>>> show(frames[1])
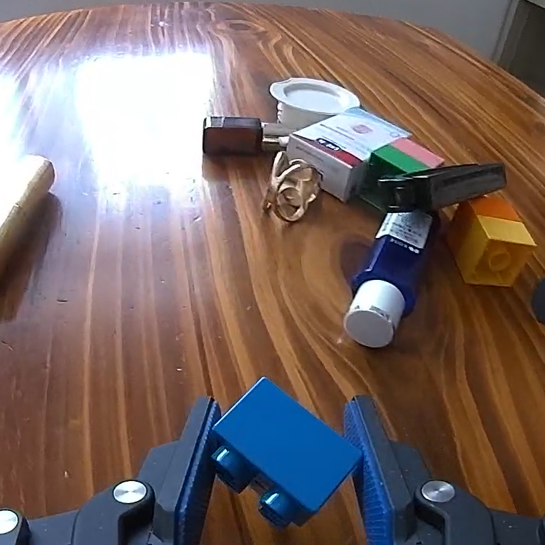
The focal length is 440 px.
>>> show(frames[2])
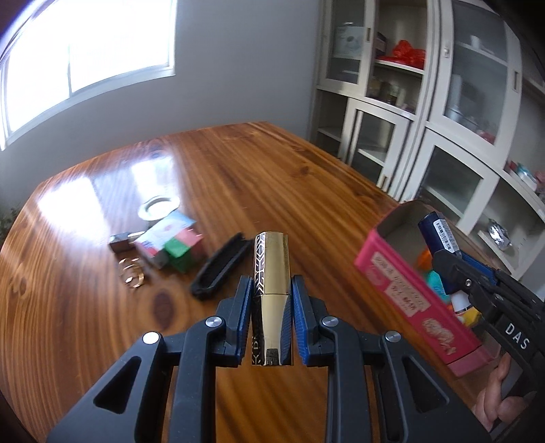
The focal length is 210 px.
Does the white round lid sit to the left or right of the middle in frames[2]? left
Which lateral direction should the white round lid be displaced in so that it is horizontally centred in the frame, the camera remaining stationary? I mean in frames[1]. left
